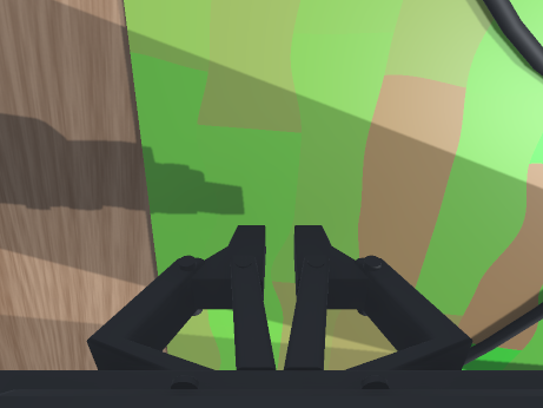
How far is point (17,212) from me, looking through this camera? Answer in mm. Return JSON.
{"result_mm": 144}
Looking at this photo, is point (351,5) or point (197,136) farther from where the picture was taken? Return JSON.
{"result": "point (197,136)"}
how far is it point (419,6) to point (136,30)
Answer in mm. Return JSON.
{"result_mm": 81}
is the camera less than 50 mm away from point (75,11)
Return JSON.
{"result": false}
I'd like the distance from the camera to point (136,30). Answer in mm. Return JSON.
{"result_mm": 109}
What's the range from the camera to point (419,6)? Answer in mm. Return JSON.
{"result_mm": 103}
Could you estimate how far point (276,132) is from the camera? Answer in mm. Return JSON.
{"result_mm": 123}
